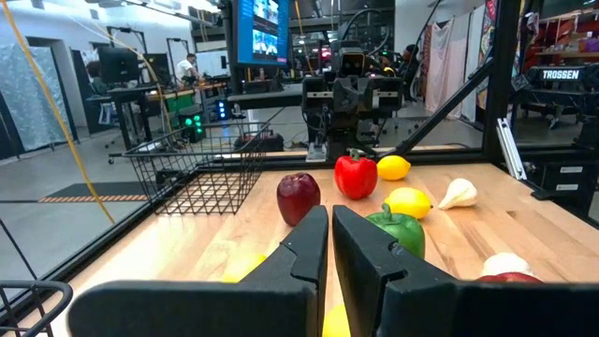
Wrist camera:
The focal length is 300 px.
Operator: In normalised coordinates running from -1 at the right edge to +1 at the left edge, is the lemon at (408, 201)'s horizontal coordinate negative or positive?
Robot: negative
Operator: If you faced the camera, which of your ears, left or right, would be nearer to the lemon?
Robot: left
